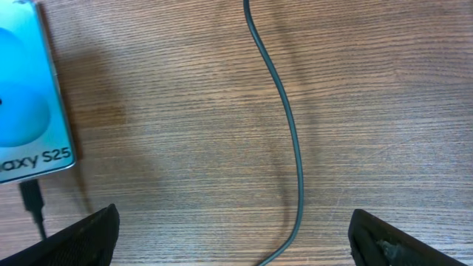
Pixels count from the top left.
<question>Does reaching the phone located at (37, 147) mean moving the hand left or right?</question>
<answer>Hmm, left.</answer>
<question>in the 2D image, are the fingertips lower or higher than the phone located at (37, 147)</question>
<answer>In the 2D image, the fingertips appear lower than the phone located at (37, 147).</answer>
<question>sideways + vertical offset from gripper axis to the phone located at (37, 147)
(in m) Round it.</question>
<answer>Move the gripper 0.16 meters left and 0.02 meters down.</answer>
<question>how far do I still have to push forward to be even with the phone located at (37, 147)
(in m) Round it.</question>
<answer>0.10 meters along the approach axis.</answer>
